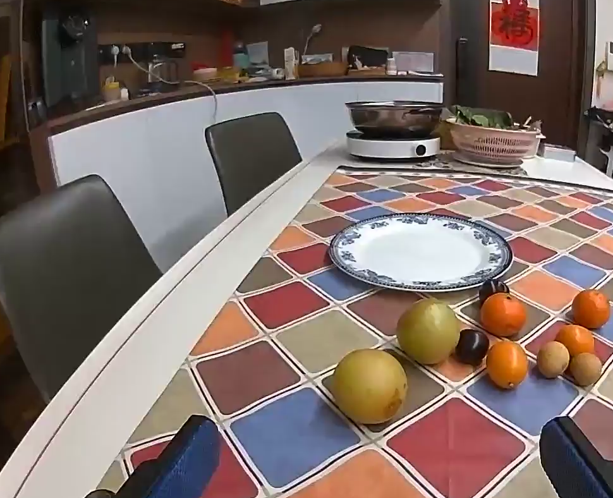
The depth of the spot at (493, 85) is 7.1 feet.
Along the camera's viewing axis, the spot at (281, 56) is 7.4 feet out.
Taking depth into account, the spot at (344, 207) and the spot at (612, 310) are 1.4 feet apart.
The z-distance from the camera to the spot at (79, 464) is 0.7 feet.
From the lens, the spot at (612, 310) is about 1.0 feet away.
